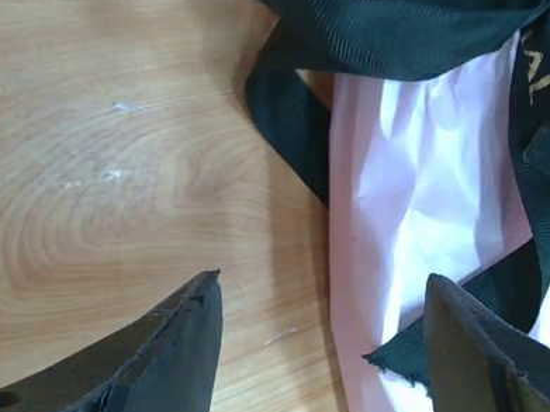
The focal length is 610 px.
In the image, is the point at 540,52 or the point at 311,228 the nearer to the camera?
the point at 540,52

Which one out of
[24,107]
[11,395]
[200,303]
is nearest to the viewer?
[11,395]

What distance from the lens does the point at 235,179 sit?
0.189 m

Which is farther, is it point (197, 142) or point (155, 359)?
point (197, 142)

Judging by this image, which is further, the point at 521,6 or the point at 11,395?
the point at 521,6

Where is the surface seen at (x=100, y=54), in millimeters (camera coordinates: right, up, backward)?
(-45, 40, -164)

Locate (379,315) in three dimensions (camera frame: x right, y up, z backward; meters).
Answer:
(0.032, -0.034, -0.184)

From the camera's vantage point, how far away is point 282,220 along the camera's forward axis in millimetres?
199

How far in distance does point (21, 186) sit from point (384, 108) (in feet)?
0.326

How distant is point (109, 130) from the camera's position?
16.7 centimetres

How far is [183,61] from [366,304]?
91 mm

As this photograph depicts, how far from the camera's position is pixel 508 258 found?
18.2 centimetres

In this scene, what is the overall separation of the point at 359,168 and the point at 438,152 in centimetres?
2.4

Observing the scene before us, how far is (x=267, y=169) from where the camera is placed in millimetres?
195

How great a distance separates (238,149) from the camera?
18.9cm

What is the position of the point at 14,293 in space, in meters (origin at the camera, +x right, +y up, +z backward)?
(-0.065, -0.022, -0.157)

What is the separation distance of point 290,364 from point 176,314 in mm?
101

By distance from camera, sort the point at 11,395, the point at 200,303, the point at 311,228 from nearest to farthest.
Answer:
the point at 11,395 → the point at 200,303 → the point at 311,228

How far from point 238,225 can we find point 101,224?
42mm

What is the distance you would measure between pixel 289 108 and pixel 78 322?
90 mm

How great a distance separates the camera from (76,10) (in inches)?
6.31

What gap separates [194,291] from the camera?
0.418ft

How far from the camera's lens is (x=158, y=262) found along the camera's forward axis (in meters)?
0.177
